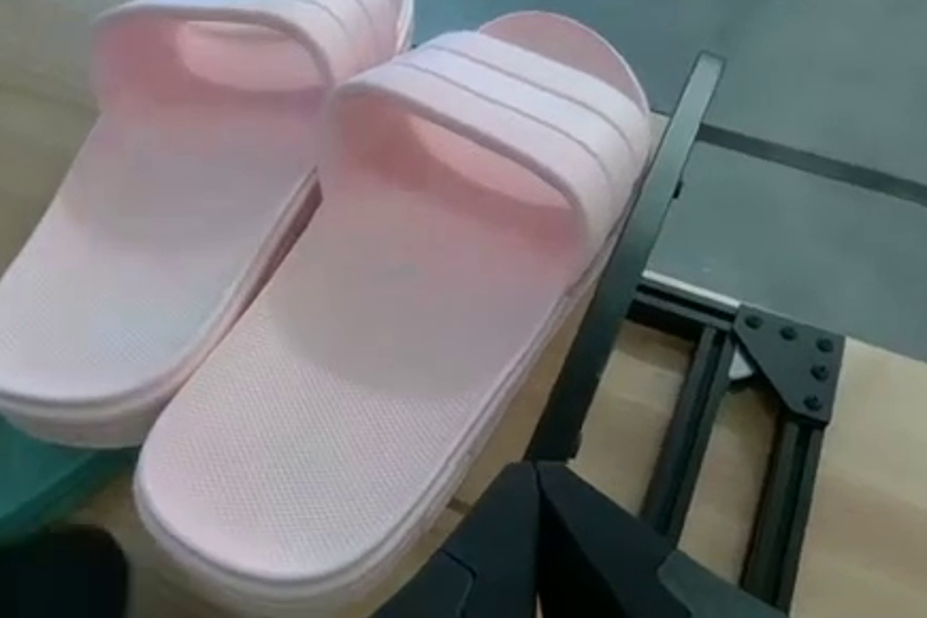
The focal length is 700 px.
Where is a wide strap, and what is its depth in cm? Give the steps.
Pixel: (527, 105)
Opposite edges: (409, 51), (632, 188)
Size in pixels = sqrt((632 - 409)^2 + (188 - 51)^2) = 262 px
True size ≈ 8.5 cm
Distance from the camera = focal length * true size / size in pixels = 700 * 8.5 / 262 = 22.7 cm
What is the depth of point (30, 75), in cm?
31.4
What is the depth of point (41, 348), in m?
0.20
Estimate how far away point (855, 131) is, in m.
1.68
